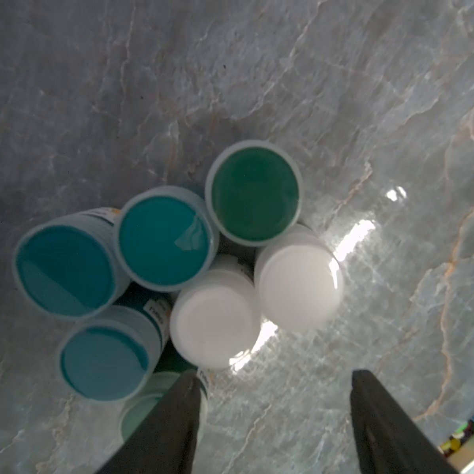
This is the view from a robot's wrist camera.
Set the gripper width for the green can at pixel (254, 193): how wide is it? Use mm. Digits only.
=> 32
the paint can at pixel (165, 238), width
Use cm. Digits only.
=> 3.3
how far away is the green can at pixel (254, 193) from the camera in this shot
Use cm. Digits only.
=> 8.8
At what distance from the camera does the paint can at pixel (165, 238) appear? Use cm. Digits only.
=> 8.8
